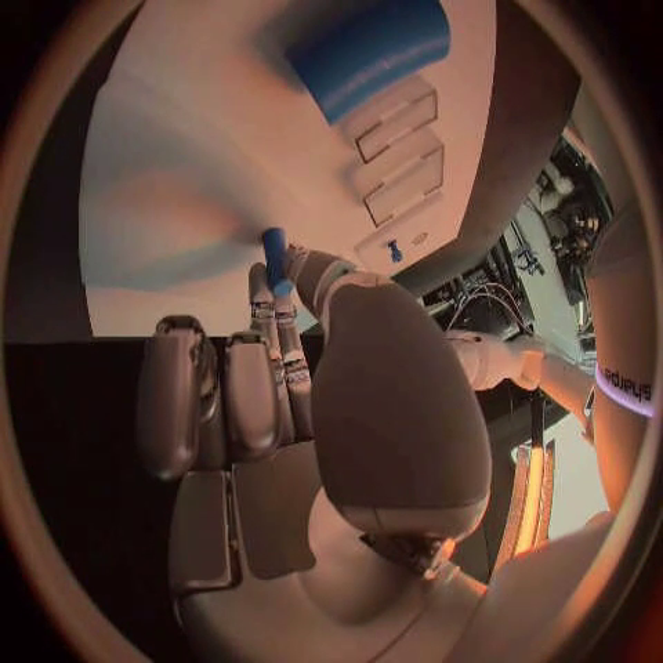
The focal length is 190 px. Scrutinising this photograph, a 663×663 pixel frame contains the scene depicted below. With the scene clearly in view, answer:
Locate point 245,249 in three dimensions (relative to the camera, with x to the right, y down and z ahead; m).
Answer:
(-0.066, -0.052, 0.135)

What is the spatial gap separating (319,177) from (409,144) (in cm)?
6.2

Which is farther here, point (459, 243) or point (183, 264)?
point (459, 243)

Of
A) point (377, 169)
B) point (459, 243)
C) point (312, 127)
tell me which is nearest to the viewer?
point (312, 127)

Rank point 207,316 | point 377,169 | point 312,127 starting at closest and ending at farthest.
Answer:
point 312,127 < point 377,169 < point 207,316

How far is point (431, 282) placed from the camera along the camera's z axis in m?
0.53

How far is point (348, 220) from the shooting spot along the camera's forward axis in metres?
0.16

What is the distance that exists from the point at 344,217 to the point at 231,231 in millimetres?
95

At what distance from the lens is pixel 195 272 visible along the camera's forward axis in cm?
12.7

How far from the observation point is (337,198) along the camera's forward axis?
0.434 ft

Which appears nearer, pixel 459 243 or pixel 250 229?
pixel 250 229

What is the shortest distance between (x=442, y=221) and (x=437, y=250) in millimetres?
104

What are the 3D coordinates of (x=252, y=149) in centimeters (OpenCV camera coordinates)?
(-4.0, -7.6, 7.6)

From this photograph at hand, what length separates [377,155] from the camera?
93 millimetres

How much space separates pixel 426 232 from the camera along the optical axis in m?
0.22

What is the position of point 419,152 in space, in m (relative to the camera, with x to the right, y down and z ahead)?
(0.060, -0.094, 0.093)

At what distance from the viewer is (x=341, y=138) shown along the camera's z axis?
9.0cm

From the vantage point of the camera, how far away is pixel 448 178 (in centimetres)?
14.3

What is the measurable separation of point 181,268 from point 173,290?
0.03 metres

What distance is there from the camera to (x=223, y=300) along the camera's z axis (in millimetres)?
183

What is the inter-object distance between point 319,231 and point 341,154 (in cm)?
6.4

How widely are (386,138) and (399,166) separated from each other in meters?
0.02

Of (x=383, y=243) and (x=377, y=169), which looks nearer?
(x=377, y=169)
